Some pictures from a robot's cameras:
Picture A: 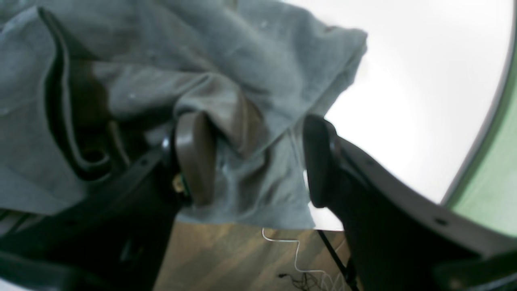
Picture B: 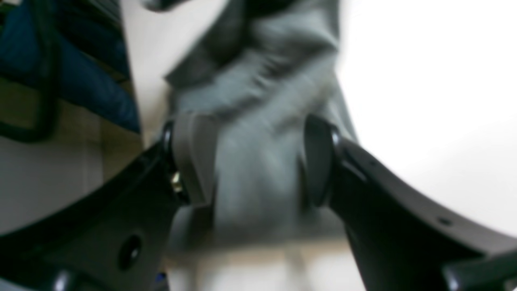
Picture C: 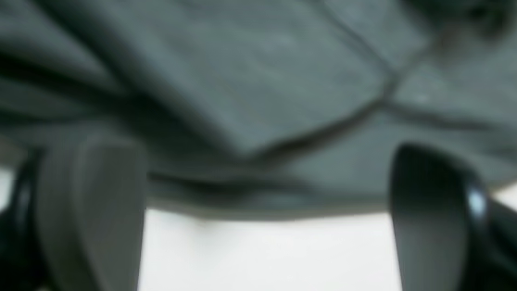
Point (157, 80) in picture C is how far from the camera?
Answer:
approx. 6.8 inches
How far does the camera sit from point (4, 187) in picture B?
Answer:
approx. 37.2 inches
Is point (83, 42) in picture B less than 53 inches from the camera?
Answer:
yes
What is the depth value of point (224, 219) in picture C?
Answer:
approx. 7.3 inches
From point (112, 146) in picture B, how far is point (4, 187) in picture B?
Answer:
approx. 20.2 inches
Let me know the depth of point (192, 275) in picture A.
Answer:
approx. 47.2 inches
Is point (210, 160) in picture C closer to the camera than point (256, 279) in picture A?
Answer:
yes
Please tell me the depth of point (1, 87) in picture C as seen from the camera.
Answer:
approx. 6.6 inches
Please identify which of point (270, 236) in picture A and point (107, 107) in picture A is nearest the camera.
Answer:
point (107, 107) in picture A
